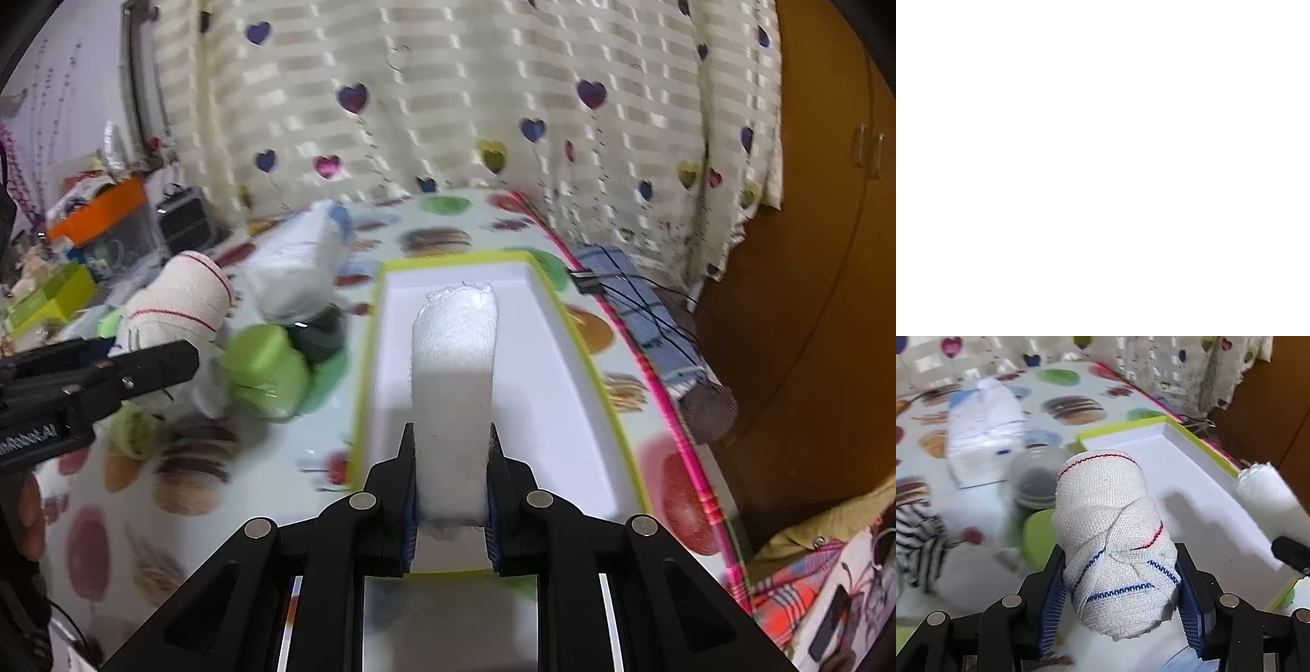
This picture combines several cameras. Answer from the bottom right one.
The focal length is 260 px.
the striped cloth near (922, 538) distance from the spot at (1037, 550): 11.0 centimetres
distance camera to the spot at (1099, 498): 10.0 centimetres
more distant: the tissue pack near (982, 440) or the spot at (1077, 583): The tissue pack near (982, 440)
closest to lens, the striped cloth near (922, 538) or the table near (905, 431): The striped cloth
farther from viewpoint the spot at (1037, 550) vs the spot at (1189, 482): The spot at (1189, 482)
